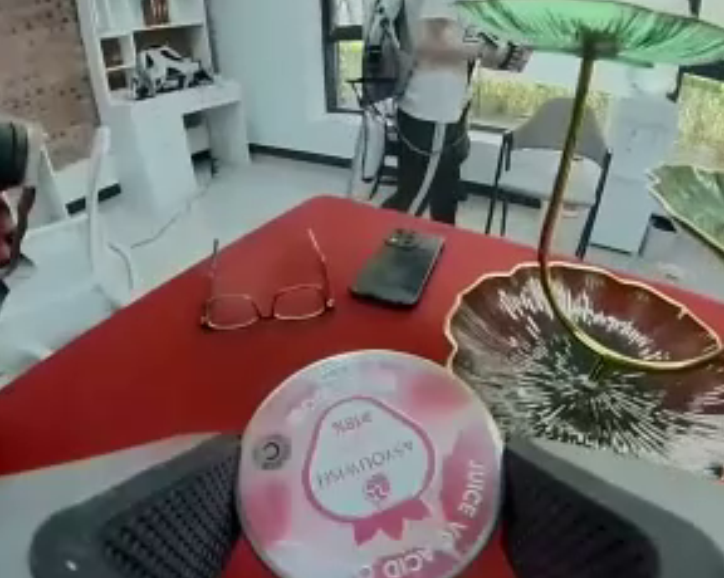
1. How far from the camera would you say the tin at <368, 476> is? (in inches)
3.4 inches
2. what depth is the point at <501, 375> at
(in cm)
28.5 centimetres
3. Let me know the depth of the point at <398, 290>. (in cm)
40.8 centimetres
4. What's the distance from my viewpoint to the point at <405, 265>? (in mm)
444 millimetres
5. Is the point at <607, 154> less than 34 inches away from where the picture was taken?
no
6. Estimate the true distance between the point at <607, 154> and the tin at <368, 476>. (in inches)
73.3 inches
